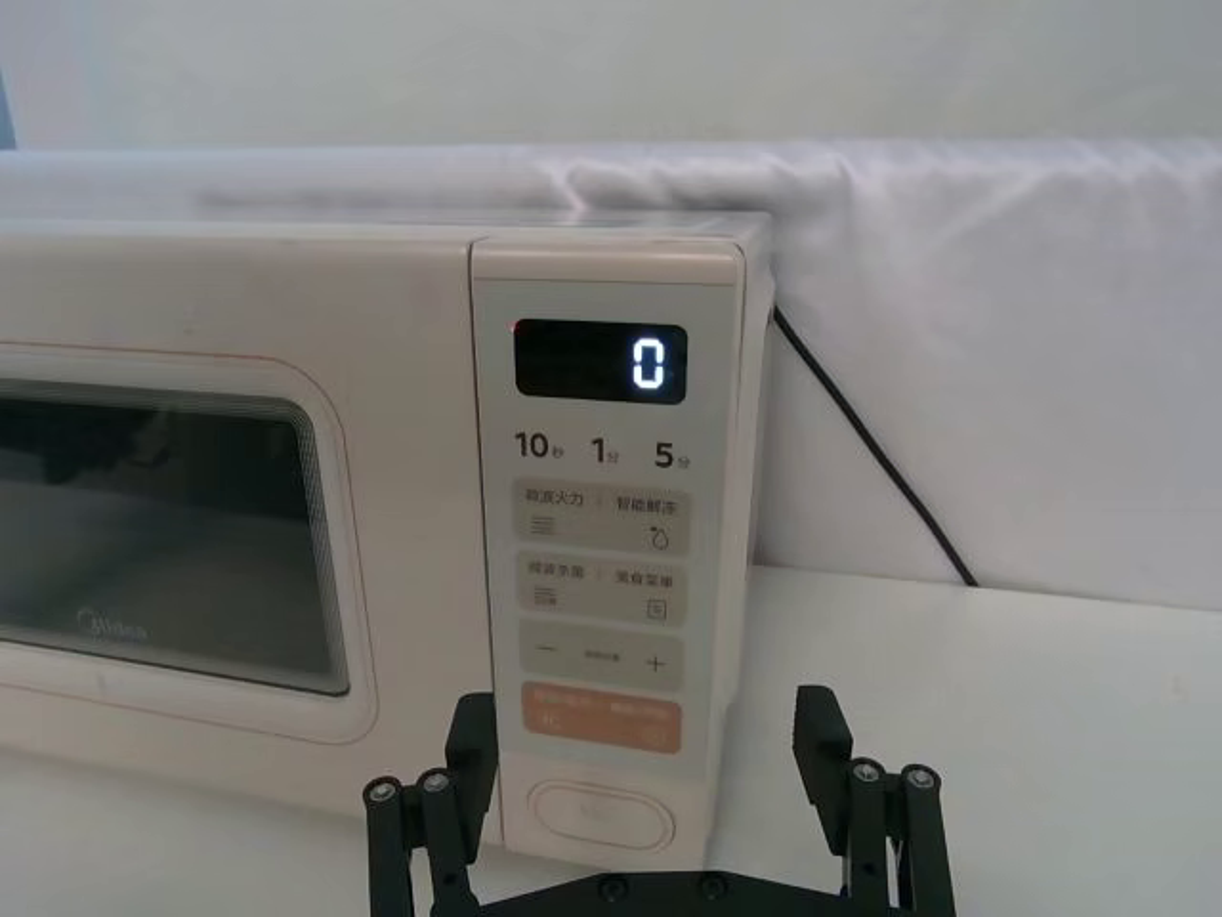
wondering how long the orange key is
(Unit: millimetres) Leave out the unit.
58
